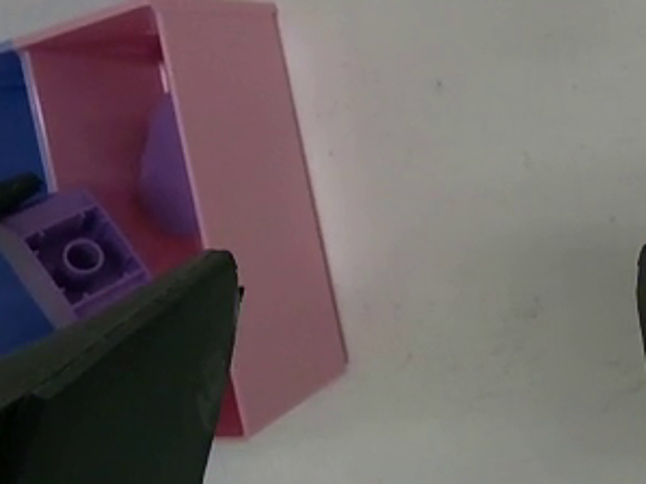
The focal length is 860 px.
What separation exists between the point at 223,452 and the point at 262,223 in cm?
14.7

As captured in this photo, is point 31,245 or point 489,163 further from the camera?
point 489,163

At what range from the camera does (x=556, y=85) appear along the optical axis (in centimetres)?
30.6

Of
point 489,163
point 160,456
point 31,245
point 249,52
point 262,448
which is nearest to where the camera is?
point 160,456

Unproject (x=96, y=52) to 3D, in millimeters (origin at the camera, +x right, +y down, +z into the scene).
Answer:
(-96, -81, 378)

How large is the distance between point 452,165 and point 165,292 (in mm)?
227

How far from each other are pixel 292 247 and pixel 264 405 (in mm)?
64

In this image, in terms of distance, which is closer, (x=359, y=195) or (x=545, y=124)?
(x=545, y=124)

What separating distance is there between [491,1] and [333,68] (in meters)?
0.076

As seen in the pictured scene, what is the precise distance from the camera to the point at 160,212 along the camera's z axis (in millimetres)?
383

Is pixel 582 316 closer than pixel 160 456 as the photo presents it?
No

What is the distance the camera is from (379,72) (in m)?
0.347

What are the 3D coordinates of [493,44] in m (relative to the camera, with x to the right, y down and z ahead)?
(0.065, -0.075, 0.317)

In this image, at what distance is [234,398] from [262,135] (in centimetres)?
10.3

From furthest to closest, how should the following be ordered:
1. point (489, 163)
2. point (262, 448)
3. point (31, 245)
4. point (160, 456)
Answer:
point (262, 448) → point (489, 163) → point (31, 245) → point (160, 456)

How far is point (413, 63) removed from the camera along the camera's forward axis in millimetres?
337

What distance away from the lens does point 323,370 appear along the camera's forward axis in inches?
14.47

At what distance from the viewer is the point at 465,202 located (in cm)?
33.8

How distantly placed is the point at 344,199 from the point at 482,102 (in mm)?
77

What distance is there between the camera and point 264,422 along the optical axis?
334 mm

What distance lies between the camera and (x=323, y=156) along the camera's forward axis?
371 millimetres

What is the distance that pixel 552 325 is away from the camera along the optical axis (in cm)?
32.9

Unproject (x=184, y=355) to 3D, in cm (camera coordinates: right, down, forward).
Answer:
(-1.9, 1.6, 12.8)
